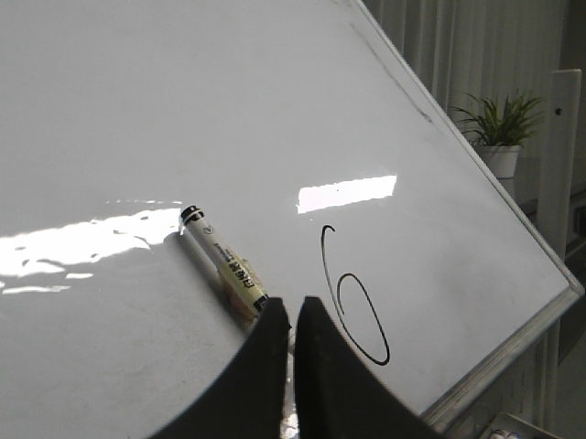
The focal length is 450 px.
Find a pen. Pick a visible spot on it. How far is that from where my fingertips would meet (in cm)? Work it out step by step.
Where the fingertips would meet: pixel (292, 329), depth ≈ 11.6 cm
Pen: pixel (236, 274), depth ≈ 30.3 cm
Forward = object depth - fingertip depth = 30.3 - 11.6 = 18.7 cm
Right of the fingertips ≈ -3.8 cm
Down from the fingertips ≈ 1.6 cm
Distance = √(forward² + right² + down²) = √(18.7² + (-3.8)² + 1.6²) = 19.1 cm
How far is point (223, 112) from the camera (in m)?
0.431
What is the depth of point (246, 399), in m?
0.070
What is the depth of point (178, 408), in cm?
26.2
